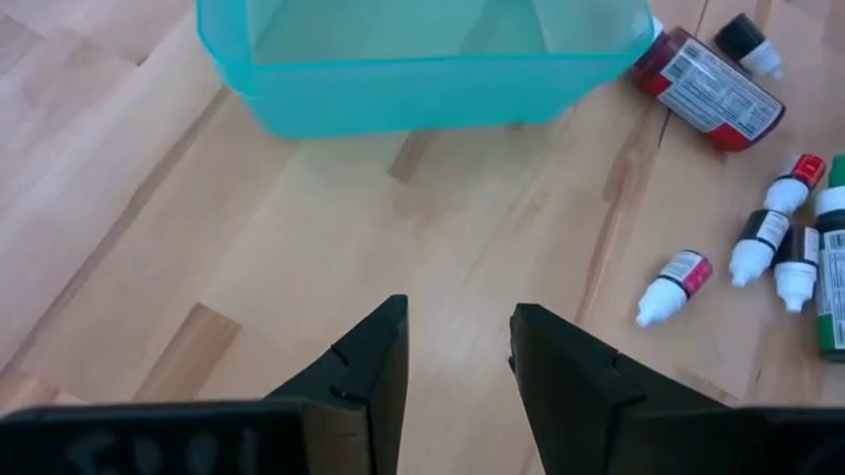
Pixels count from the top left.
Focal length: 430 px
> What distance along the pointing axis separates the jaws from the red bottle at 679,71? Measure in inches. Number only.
6.2
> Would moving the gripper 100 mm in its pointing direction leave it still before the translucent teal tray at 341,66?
no
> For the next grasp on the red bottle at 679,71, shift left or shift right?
right
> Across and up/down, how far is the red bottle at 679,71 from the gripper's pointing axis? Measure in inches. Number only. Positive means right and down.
5.1, -2.5
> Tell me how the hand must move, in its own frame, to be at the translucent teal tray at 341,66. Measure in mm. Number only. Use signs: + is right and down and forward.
-43, -63, 79
